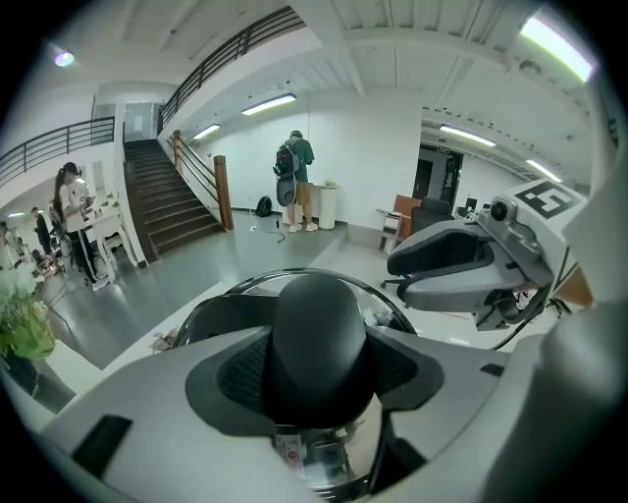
If you measured from the camera, would the surface at 345,167 or the surface at 374,341 be closer? Answer in a sentence.
Comparing the surface at 345,167 with the surface at 374,341, the nearer to the camera is the surface at 374,341.
Depth estimate for the surface at 235,266, please. Answer in a sentence.
From the viewpoint of this photo, the surface at 235,266 is 152 cm away.
How far away does the surface at 392,178 sit from the point where this was shot? Answer in a sentence.
Measured from the camera, the surface at 392,178 is 218 cm away.
Which is closer: the surface at 194,278, the surface at 334,160? Answer in a sentence.
Between the surface at 334,160 and the surface at 194,278, the nearer to the camera turns out to be the surface at 194,278.
How far from the camera would you say the surface at 312,138 is? Answer in a sentence.
The estimated depth of the surface at 312,138 from the camera is 239 cm.
distance the surface at 235,266 and the surface at 374,341
Answer in a sentence.
The estimated distance from the surface at 374,341 to the surface at 235,266 is 171 cm.
how far is it the surface at 345,167 to the surface at 334,160
Answer in a sentence.
The straight-line distance between the surface at 345,167 and the surface at 334,160 is 26 cm.
For the log: distance between the surface at 392,178 and the surface at 194,278? Answer in a sentence.
In the real scene, the surface at 392,178 and the surface at 194,278 are separated by 311 cm, point to point.
